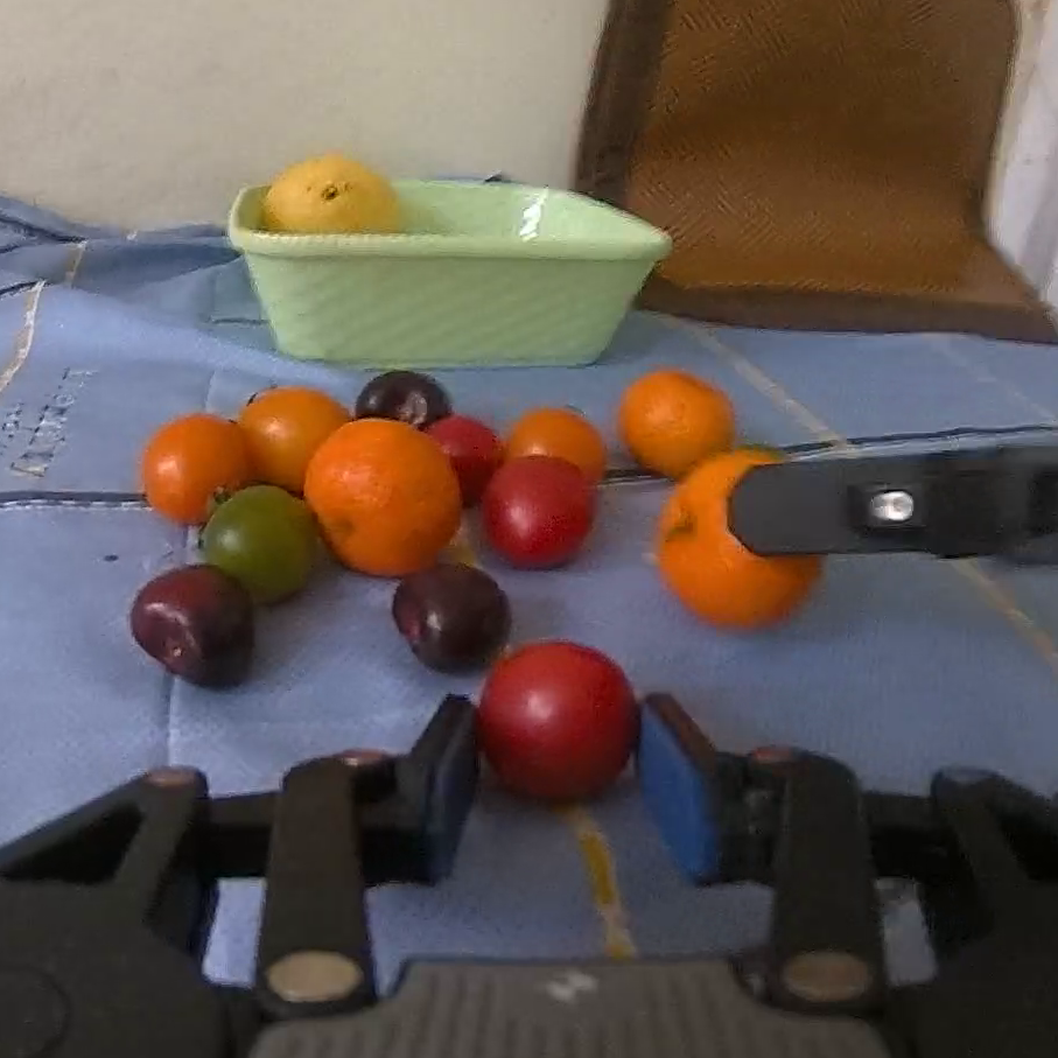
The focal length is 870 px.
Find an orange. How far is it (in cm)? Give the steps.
Pixel: (383, 484)
Opposite edges: (321, 528), (450, 462)
Apparent size = sqrt((450 - 321)^2 + (528 - 462)^2) = 145 px
Actual size ≈ 3.4 cm
Distance = focal length * actual size / apparent size = 870 * 3.4 / 145 = 20.4 cm
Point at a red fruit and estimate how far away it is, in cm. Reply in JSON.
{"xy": [558, 715], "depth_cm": 13.8}
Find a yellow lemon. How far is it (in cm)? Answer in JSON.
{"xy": [330, 195], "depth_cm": 36.5}
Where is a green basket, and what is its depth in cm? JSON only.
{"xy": [492, 273], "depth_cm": 30.2}
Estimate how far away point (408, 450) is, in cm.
20.1
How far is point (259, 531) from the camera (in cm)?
18.9
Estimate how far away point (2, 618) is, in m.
0.173
